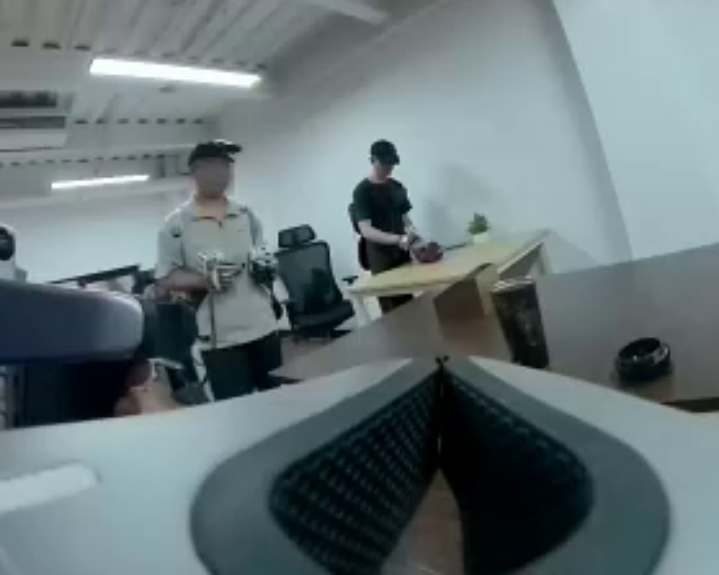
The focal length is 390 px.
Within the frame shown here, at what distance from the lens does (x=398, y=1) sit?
2.295 metres

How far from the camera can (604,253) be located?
2068 mm

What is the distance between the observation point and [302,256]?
11.033ft

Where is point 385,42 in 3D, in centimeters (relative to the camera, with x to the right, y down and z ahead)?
(13.5, -185.4, 257.1)

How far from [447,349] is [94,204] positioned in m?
5.217

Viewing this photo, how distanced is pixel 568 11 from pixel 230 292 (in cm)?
216.6

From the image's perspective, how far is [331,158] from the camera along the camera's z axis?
3.347m

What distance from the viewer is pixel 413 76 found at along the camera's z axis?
2519 millimetres

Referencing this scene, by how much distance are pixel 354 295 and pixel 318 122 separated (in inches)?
72.71

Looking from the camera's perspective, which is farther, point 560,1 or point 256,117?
point 256,117

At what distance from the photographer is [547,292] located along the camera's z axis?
109.7 centimetres

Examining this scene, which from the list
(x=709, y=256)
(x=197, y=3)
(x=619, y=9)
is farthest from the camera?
(x=197, y=3)

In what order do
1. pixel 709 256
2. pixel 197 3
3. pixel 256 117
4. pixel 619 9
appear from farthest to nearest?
pixel 256 117, pixel 197 3, pixel 619 9, pixel 709 256

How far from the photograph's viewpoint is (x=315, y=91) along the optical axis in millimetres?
3216

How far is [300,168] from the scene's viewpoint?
3.667 meters

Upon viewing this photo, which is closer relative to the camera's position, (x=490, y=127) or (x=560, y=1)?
(x=560, y=1)

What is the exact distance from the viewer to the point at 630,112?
152.5 centimetres

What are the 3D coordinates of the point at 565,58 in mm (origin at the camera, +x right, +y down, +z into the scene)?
(1203, -1317, 1778)

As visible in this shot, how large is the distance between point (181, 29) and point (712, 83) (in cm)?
358.3

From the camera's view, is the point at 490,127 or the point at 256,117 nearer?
the point at 490,127

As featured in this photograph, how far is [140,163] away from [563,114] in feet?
17.059

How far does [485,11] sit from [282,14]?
5.316 feet

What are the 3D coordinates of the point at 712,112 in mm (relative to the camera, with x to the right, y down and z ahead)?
(1832, -802, 1339)
